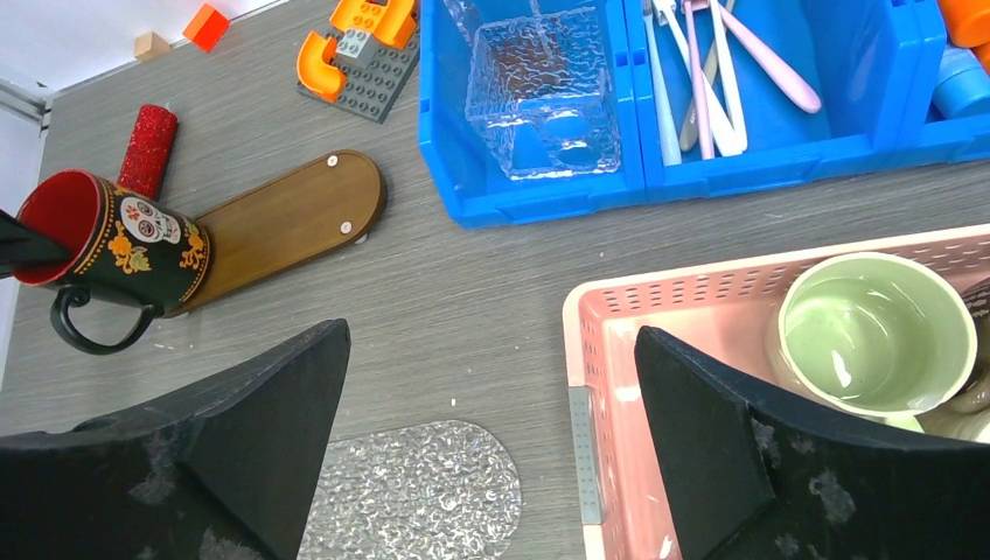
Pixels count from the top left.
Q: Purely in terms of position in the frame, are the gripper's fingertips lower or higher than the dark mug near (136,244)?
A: Lower
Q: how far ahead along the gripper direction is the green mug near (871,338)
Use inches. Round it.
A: 4in
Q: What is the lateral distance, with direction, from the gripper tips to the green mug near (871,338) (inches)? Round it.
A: 10in to the right
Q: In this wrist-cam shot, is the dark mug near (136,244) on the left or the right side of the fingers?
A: Left
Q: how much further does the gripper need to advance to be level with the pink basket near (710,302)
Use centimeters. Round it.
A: 14cm
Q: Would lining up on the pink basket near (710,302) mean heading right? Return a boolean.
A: True
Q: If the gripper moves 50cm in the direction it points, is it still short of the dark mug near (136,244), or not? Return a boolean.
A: False
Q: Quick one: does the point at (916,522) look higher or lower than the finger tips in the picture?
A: Lower
